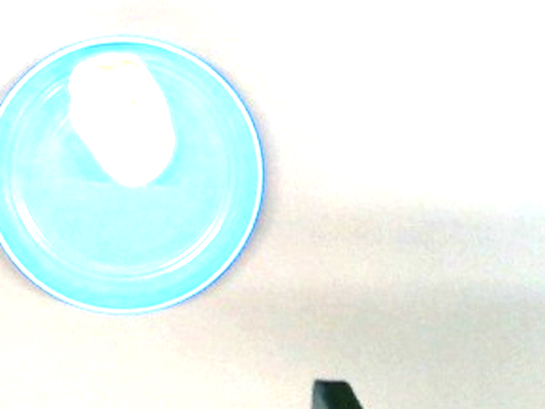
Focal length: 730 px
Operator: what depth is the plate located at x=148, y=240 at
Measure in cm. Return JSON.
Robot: {"value_cm": 53.7}
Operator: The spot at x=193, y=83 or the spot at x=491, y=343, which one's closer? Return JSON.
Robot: {"value": "spot at x=193, y=83"}
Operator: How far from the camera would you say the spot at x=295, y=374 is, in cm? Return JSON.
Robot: {"value_cm": 58.5}
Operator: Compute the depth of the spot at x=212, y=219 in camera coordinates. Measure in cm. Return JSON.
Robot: {"value_cm": 54.2}
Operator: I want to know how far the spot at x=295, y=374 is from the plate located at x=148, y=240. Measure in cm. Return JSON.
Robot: {"value_cm": 15.6}
